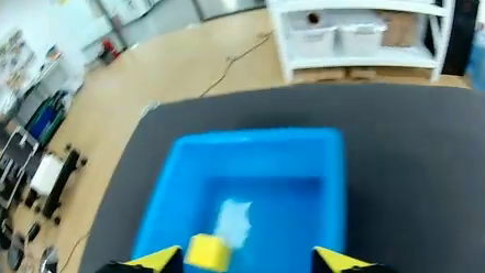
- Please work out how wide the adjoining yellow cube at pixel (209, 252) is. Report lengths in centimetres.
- 4.2 centimetres
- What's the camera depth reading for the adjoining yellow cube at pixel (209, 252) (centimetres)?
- 21.2 centimetres
